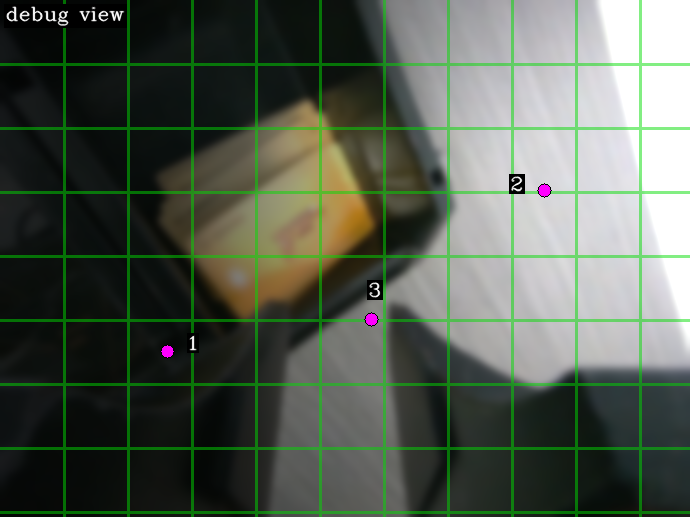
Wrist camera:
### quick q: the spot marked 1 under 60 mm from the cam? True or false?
False

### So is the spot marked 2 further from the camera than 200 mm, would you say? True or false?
True

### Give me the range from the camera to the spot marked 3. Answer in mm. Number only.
272

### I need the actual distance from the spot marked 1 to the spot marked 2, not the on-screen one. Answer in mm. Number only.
285

